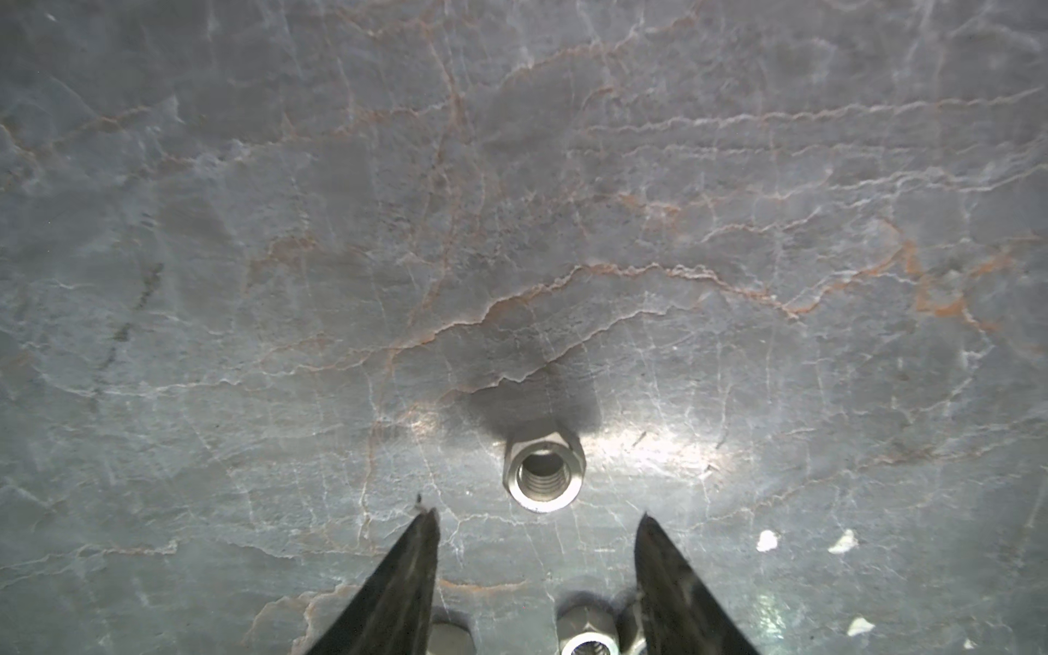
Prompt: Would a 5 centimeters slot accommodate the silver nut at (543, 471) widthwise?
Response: Yep.

